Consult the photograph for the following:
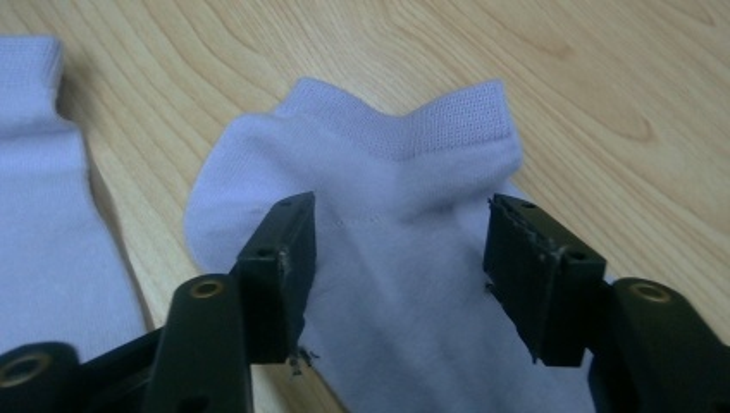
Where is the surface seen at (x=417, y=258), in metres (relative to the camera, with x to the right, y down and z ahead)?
(0.016, 0.016, 0.112)

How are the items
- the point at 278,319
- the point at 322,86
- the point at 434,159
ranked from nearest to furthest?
the point at 278,319 → the point at 434,159 → the point at 322,86

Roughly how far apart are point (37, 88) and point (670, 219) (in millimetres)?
199

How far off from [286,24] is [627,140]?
12.8 cm

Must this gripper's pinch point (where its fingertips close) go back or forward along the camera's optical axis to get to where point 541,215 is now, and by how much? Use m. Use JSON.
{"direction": "back", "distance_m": 0.031}

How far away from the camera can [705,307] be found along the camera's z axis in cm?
11.6

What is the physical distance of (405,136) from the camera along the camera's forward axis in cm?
12.0

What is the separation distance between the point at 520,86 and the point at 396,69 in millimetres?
45

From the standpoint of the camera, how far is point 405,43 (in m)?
0.136

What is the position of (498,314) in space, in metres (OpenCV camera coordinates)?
(0.034, 0.028, 0.095)

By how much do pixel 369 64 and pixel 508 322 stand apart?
0.095 m

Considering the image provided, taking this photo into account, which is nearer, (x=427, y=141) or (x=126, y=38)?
(x=427, y=141)

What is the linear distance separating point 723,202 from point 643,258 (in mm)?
39

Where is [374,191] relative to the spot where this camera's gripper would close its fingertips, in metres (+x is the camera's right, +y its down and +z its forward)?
(-0.006, -0.011, 0.004)

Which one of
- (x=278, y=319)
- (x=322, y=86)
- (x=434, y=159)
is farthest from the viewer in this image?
(x=322, y=86)

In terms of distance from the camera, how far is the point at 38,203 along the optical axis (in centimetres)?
10.4

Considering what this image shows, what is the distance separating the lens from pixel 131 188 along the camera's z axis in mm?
113

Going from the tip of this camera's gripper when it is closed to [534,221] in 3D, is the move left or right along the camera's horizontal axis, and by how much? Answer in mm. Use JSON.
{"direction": "right", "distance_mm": 27}

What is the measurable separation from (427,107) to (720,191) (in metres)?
0.110

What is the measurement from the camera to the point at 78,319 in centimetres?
9.8

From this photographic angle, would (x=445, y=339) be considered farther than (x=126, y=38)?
No

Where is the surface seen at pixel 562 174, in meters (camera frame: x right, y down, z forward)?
(0.067, -0.011, 0.125)

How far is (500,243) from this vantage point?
8.7cm

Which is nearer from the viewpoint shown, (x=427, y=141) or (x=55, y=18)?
(x=427, y=141)

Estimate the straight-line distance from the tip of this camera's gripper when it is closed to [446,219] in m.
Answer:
0.018

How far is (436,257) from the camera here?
105mm

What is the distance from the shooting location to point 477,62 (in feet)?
0.447
